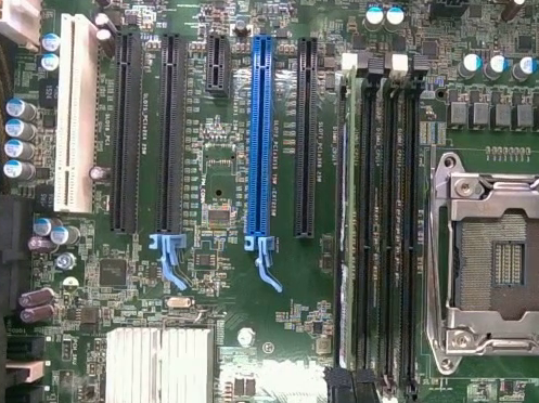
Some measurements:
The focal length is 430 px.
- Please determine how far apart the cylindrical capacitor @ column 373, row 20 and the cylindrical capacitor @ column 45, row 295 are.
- Somewhere around 19.5 cm.
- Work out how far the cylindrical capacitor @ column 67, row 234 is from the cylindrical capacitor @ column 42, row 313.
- It's about 3.7 cm.
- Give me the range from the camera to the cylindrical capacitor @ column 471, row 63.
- Depth: 19.7 cm.
